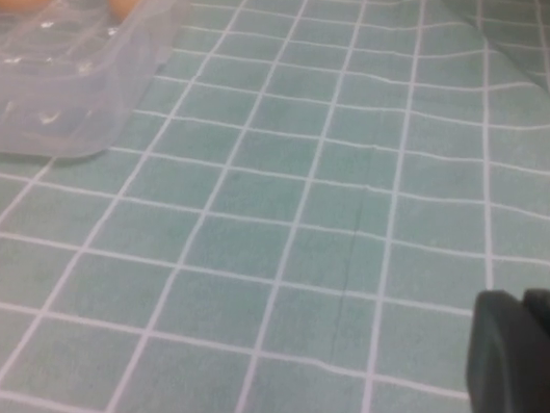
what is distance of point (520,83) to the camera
Relative to the camera, point (520,83) sits at a depth of 41.9 cm.
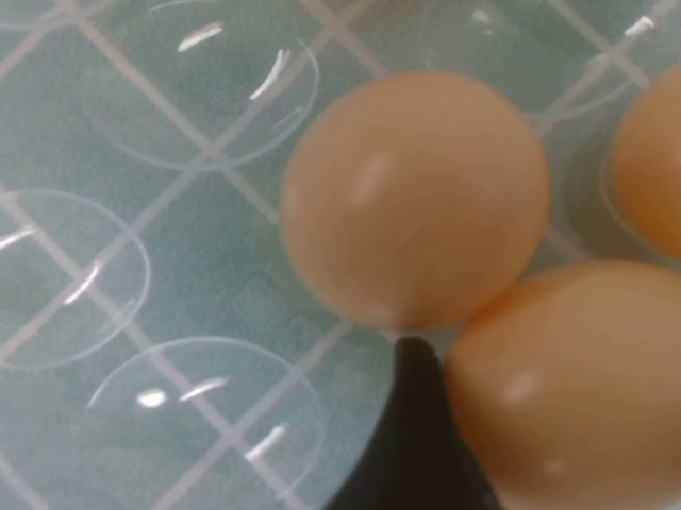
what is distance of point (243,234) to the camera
Relative to the camera, point (243,234) sits at a depth of 13.9 cm.
